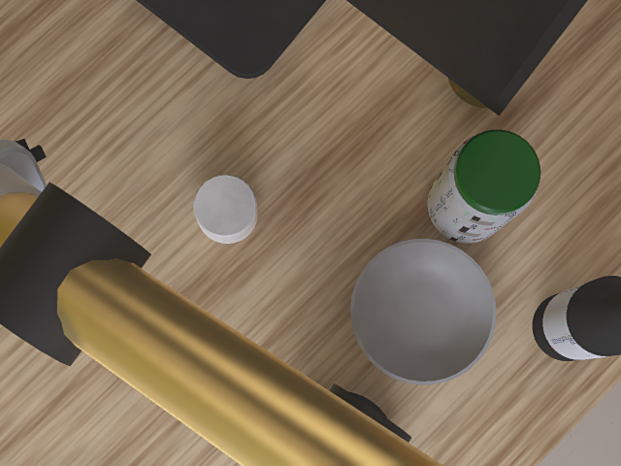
Weighing the jar at pixel <484, 185> against pixel <291, 389> for camera distance, the nearer is pixel <291, 389>.
From where the picture was taken, the bowl at pixel <423, 312> is about 93.4 cm away.
The direct distance between the jar at pixel <484, 185> and the bowl at pixel <423, 312> works out to 17.1 cm.
Of pixel <179, 304> and the cylinder at pixel <225, 209>, the one nearer the lens is pixel <179, 304>.
The distance between the camera and pixel <561, 355> comes out to 90.0 cm.
When pixel <460, 385> and pixel <615, 351> are compared by distance to the camera, the closer is pixel <615, 351>.
Measured point to point, pixel <179, 304> and the cylinder at pixel <225, 209> are 34.0 cm apart.
